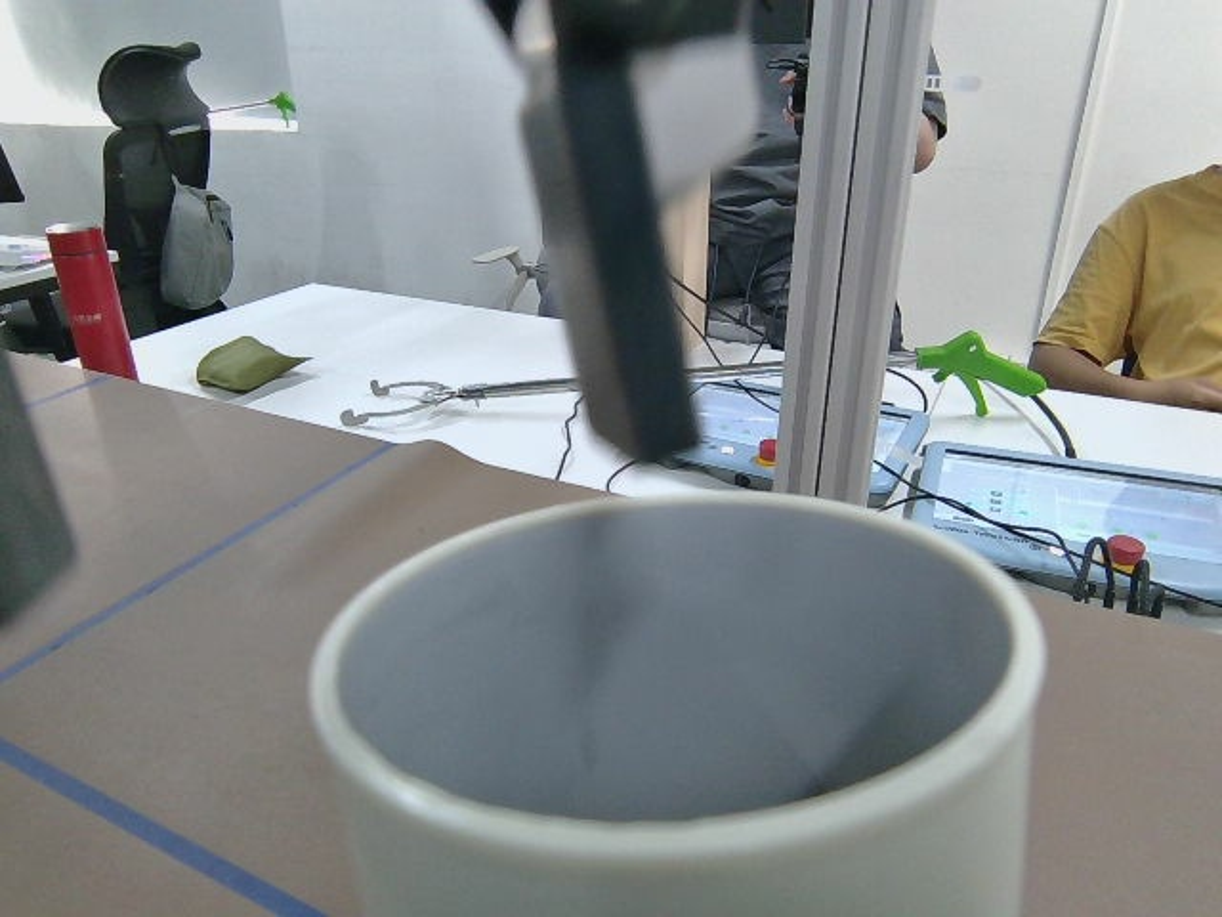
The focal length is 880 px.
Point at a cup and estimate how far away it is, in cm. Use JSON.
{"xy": [701, 705], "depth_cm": 15.2}
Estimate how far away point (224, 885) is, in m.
0.396
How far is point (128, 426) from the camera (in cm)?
85.8
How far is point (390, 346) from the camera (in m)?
1.402
